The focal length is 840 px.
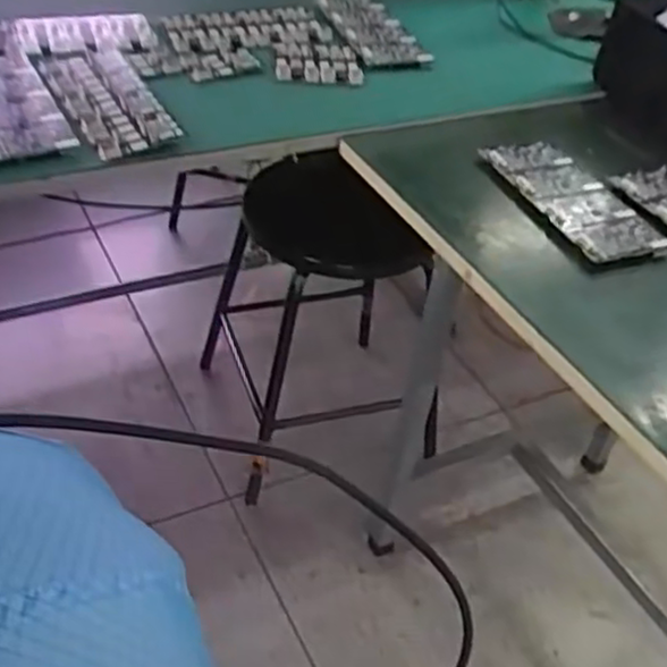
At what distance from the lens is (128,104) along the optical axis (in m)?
0.943

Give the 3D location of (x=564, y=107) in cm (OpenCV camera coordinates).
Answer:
(30.1, -29.6, 110.1)

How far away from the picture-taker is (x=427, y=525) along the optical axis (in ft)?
4.758

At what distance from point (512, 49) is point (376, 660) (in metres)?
0.944

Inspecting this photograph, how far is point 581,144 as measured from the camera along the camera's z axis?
38.64 inches

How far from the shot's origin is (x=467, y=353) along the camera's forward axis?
1.693 m

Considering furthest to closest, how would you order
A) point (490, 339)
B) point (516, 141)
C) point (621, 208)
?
point (490, 339) → point (516, 141) → point (621, 208)

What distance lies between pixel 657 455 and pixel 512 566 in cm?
81.5

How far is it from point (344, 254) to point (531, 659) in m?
0.694

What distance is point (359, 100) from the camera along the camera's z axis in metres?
1.033

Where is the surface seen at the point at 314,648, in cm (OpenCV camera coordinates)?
(-3.0, 50.2, 133.7)

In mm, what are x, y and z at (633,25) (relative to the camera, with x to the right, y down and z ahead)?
(361, -371, 1017)

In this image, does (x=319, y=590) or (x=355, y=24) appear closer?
(x=355, y=24)

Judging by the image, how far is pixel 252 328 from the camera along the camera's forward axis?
1.703 m

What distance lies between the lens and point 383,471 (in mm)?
1436

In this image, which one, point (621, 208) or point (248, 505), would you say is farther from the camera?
point (248, 505)

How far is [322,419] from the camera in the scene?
4.677ft

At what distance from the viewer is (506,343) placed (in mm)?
1668

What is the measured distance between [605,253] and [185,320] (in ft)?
3.773

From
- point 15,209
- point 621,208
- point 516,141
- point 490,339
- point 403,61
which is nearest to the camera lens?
point 621,208

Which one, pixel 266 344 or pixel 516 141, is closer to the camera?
pixel 516 141

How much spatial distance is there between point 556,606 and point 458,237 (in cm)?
78.9

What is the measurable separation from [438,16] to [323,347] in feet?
2.552
